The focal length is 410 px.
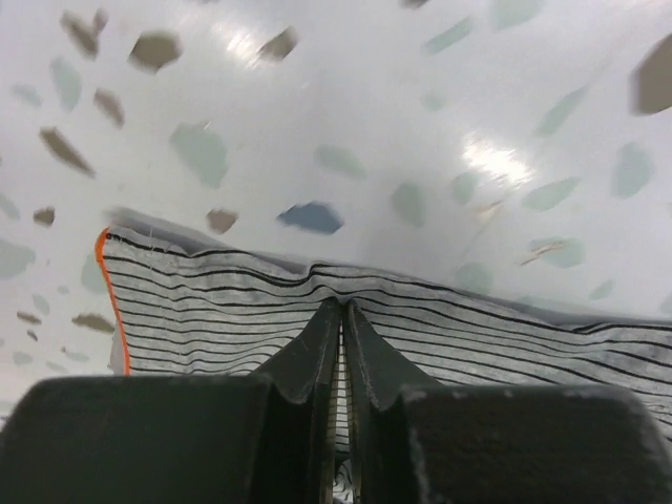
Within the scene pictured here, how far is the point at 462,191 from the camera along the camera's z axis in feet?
0.385

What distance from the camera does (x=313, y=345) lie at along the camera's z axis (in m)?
0.099

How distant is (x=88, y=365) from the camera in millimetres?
196

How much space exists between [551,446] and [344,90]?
9.4 cm

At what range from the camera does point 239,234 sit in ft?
0.447

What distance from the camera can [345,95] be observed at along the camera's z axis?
0.105 meters

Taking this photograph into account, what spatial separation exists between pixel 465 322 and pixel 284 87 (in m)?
0.099

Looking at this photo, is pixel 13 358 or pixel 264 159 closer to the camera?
pixel 264 159

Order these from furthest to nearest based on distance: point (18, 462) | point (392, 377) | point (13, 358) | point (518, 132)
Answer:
1. point (13, 358)
2. point (518, 132)
3. point (392, 377)
4. point (18, 462)

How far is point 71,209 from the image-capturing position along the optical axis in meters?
0.139

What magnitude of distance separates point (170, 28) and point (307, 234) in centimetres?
6.6

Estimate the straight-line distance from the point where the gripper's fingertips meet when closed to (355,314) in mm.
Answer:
20

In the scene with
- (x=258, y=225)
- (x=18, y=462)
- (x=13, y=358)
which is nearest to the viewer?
(x=18, y=462)

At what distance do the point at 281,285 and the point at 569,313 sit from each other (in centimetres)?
10.0

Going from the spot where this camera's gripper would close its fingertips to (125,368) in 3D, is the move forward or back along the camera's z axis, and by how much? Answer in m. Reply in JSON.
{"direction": "forward", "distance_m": 0.042}

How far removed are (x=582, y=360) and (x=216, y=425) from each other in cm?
15.6

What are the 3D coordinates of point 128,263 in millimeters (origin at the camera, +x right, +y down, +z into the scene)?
(-79, 2, 151)

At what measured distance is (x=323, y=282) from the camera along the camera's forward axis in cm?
14.5

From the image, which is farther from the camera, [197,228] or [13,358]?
[13,358]

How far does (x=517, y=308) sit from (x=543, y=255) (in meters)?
0.023

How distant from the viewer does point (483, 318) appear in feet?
0.479

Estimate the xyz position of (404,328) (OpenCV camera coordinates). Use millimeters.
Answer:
(22, 26, 153)

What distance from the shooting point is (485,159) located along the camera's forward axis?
111 mm

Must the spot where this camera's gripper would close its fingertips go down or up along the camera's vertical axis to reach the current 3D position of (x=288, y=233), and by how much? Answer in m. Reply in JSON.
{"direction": "up", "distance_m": 0.026}

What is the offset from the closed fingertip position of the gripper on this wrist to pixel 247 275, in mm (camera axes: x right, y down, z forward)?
(-33, -12, -3)

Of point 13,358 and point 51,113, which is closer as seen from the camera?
point 51,113

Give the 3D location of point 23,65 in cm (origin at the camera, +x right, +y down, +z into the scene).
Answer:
(-8.7, -5.2, 11.1)
